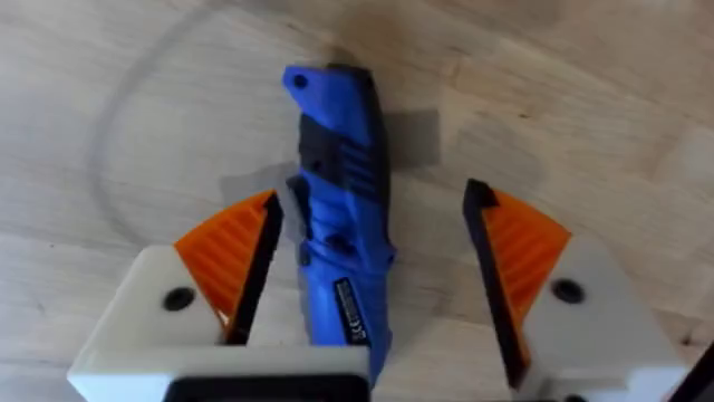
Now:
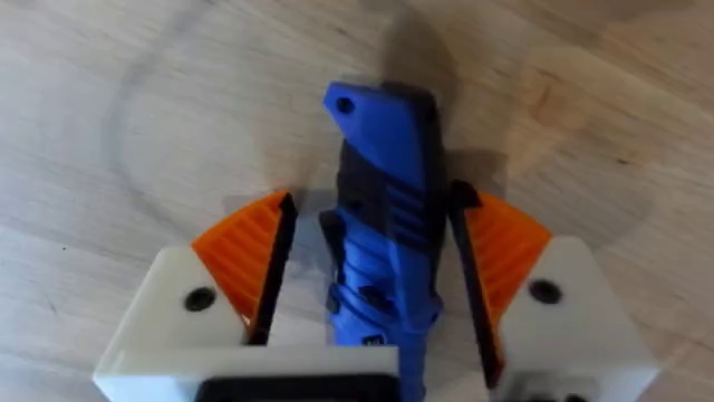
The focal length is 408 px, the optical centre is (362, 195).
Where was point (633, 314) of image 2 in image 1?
hidden
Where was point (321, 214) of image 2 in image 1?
[288, 180]
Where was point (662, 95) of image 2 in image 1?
[543, 60]
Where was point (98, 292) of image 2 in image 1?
[87, 285]
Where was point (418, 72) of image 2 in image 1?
[357, 55]
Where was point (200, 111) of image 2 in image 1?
[175, 103]
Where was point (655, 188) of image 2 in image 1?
[551, 134]
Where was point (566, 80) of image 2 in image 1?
[472, 54]
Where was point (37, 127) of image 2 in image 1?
[21, 131]
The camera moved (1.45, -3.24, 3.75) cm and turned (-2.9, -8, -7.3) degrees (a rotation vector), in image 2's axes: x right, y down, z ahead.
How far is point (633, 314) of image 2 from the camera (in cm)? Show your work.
Same point in image 1: hidden, so can't triangulate
Estimated depth ≈ 25.2 cm
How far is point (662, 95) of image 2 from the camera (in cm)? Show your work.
Same point in image 1: (543, 60)
Lens distortion: small
With the camera's turn undone = (543, 60) rotated by (2.9, 8, 7.3) degrees = (639, 55)
Parallax in y = 55 - 95 = -40 px
Pixels from centre = 55 - 195 = -140 px
Depth = (focal length * move down - pixels from centre * move ahead) / parallax = (408 * (-3.24) - (-140) * 3.75) / (-40) = (-1321.92 - (-525)) / (-40) = -796.92 / (-40) = 19.9 cm
